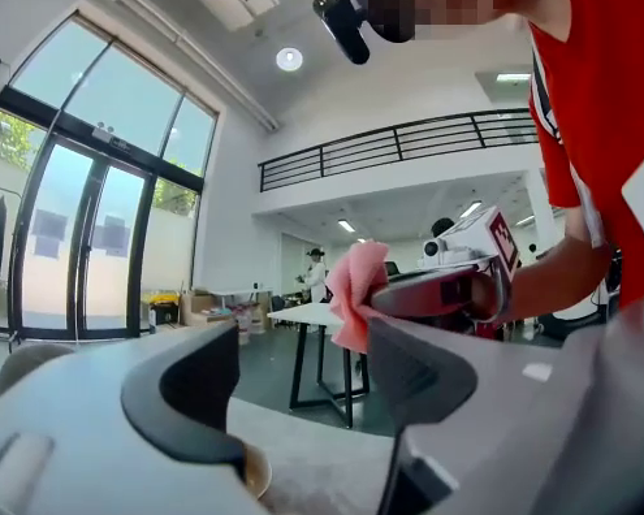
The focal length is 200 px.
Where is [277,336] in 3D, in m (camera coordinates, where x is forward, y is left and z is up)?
(3.452, 0.779, -1.447)

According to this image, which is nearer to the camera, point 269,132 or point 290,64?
point 290,64

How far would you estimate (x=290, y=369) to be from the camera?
216.8 centimetres

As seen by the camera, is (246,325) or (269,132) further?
(269,132)

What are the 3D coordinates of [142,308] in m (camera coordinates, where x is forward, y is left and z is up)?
(2.224, 2.590, -0.864)

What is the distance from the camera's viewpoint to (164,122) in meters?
2.316

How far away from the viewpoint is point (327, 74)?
12.900 feet

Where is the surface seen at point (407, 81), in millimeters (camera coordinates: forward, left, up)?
(3250, -2098, 3938)

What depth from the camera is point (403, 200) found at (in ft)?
14.061

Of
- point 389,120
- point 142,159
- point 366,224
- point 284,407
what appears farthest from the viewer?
point 366,224

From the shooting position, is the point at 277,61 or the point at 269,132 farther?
the point at 269,132

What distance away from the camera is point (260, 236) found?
4.564 metres

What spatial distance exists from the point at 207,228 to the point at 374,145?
3.598 meters

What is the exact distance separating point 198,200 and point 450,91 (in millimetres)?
5780

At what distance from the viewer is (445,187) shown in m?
3.492

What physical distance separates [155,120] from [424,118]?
512.9 centimetres

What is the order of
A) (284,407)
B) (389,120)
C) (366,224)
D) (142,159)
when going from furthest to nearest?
(366,224), (389,120), (142,159), (284,407)

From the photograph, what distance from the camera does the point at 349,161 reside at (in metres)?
3.637

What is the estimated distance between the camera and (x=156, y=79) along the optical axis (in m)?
1.921

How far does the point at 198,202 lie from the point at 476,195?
6.161m

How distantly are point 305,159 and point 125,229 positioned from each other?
3.684 meters

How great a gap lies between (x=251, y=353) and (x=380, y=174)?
3.529 meters

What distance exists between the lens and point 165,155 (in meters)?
2.473
